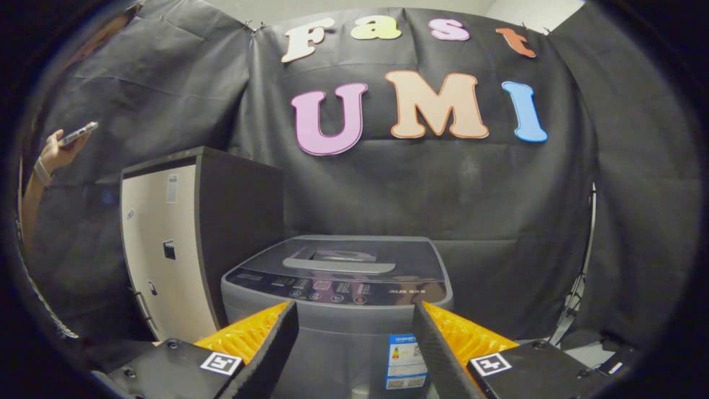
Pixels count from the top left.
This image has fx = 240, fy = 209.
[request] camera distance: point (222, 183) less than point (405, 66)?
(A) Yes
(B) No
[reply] (A) Yes
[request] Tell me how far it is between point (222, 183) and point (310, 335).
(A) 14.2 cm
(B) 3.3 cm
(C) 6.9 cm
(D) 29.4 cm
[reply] (D) 29.4 cm
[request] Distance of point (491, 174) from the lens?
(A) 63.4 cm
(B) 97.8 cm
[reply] (A) 63.4 cm
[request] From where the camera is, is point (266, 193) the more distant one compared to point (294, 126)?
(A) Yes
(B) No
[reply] (B) No
